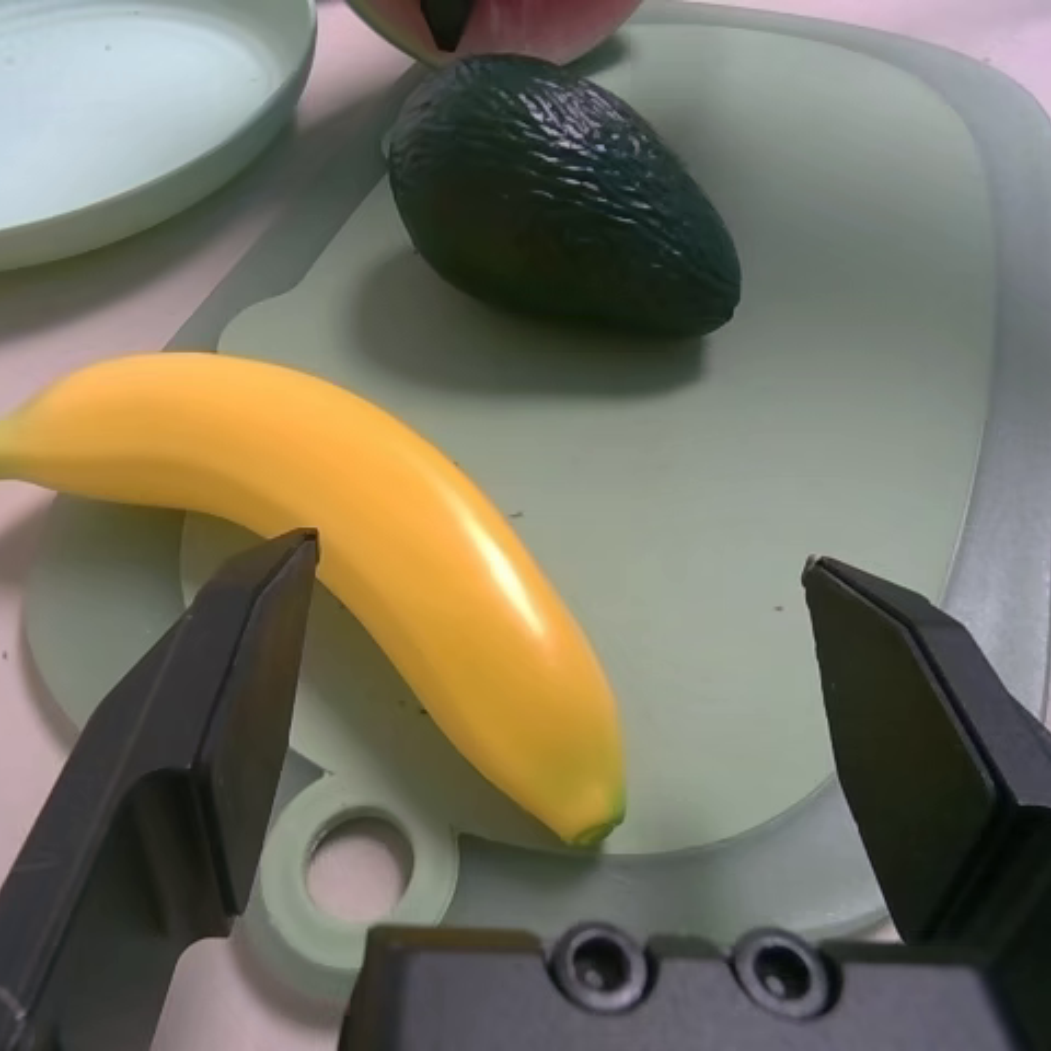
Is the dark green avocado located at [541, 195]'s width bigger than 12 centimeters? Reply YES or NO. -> NO
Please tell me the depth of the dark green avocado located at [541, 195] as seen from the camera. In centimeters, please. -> 20.6 centimeters
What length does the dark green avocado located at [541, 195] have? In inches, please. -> 3.3 inches
